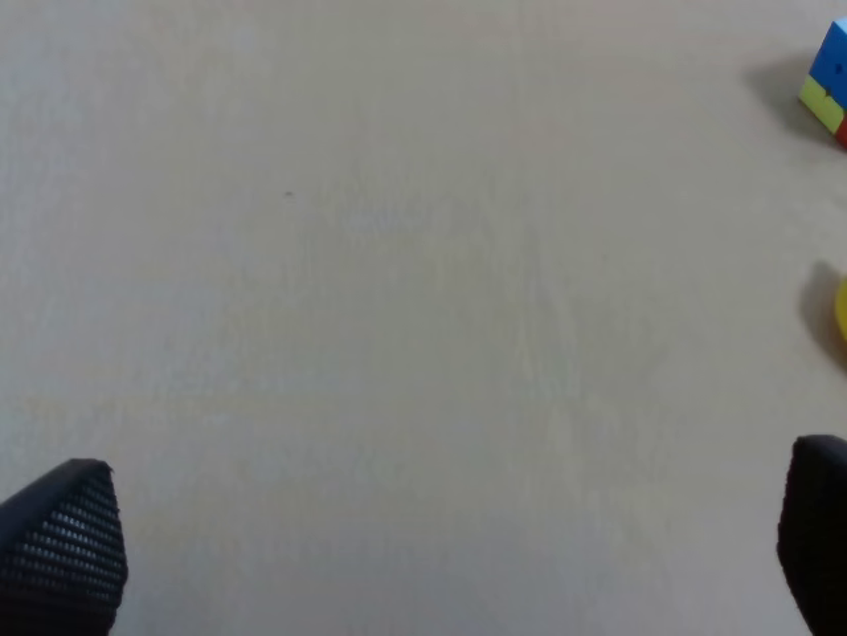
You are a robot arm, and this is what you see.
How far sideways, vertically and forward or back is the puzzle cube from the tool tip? 23.0 centimetres right, 0.9 centimetres up and 38.1 centimetres forward.
